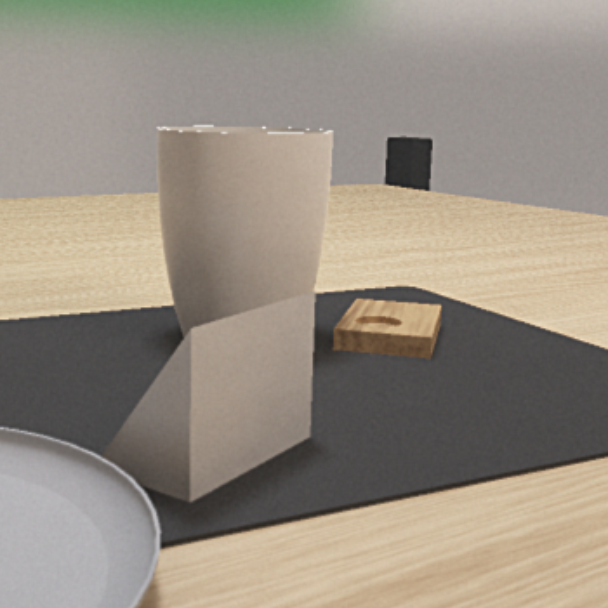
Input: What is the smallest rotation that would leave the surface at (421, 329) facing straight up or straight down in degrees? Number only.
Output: 2
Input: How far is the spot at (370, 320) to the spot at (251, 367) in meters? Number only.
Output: 0.198
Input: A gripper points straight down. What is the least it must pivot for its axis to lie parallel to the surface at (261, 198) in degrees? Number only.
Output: 3
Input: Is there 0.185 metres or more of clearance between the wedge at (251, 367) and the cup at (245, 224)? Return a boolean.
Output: False
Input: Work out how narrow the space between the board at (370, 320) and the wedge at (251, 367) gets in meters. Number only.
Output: 0.113
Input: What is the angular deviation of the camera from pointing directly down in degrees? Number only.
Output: 77
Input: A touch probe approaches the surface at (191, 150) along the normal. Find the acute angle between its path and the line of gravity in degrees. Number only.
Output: 90
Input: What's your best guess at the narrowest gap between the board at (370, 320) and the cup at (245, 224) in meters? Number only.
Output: 0.017
